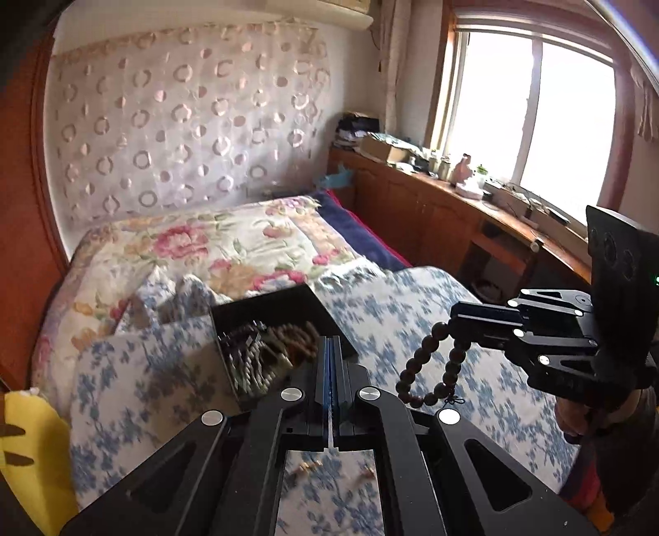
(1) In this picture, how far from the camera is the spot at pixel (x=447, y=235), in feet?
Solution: 4.5
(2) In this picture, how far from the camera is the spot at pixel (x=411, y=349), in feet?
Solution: 1.1
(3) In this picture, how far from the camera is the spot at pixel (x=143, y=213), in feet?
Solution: 5.2
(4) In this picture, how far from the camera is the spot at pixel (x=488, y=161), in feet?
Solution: 4.7
